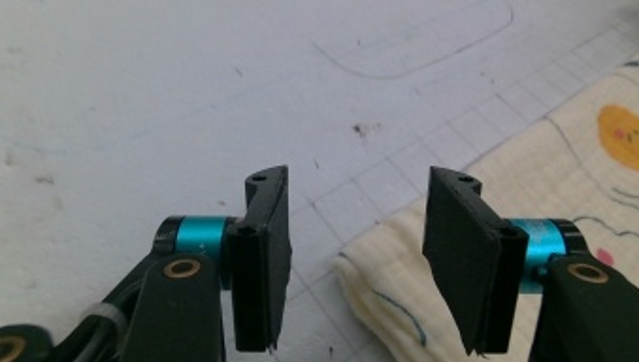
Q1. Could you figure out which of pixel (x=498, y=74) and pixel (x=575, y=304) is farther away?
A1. Pixel (x=498, y=74).

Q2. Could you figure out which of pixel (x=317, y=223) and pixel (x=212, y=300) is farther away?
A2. Pixel (x=317, y=223).

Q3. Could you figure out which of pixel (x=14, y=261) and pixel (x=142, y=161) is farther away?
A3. Pixel (x=142, y=161).

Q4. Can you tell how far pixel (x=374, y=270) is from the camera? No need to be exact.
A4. About 0.12m.

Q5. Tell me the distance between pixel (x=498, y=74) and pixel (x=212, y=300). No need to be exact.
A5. About 0.20m.

